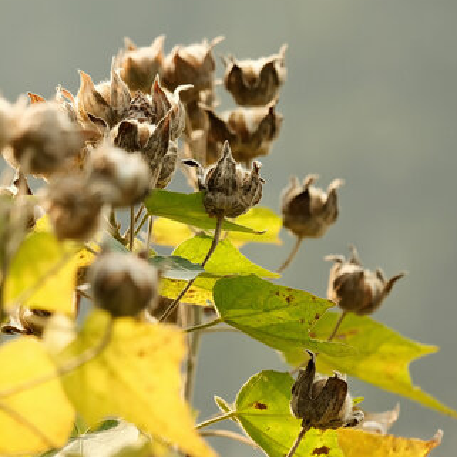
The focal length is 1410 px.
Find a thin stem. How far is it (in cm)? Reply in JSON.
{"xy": [192, 279], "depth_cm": 44.4}
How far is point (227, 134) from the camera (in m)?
0.545
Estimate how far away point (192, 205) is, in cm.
46.3
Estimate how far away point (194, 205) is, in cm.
46.3
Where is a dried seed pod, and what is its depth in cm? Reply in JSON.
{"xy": [322, 400], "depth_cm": 45.6}
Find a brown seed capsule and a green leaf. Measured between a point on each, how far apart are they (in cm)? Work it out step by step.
Brown seed capsule: pixel (358, 285), depth ≈ 55.5 cm
Green leaf: pixel (375, 356), depth ≈ 57.5 cm
Offset across the image ≈ 3.2 cm
Depth offset = 57.5 - 55.5 = 2.0 cm
Distance = √(offset across the image² + depth offset²) = √(3.2² + 2.0²) = 3.8 cm
